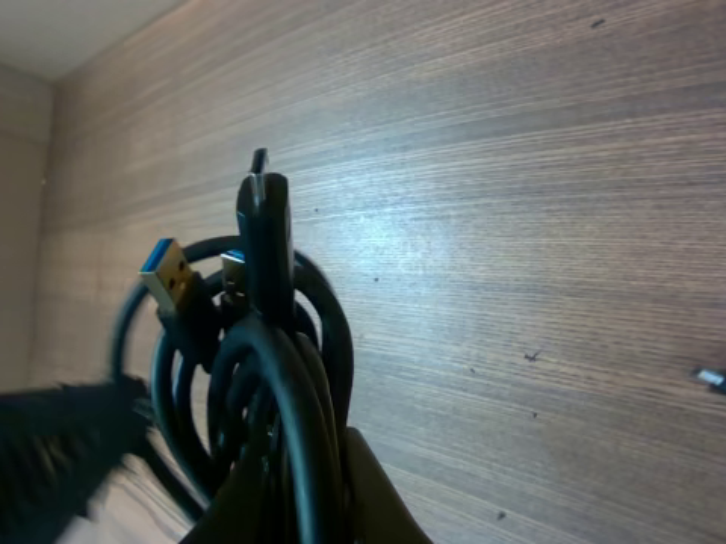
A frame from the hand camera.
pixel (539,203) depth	313 mm
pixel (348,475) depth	73 mm
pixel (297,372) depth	83 mm
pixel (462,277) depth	338 mm
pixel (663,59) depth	280 mm
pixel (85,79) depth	750 mm
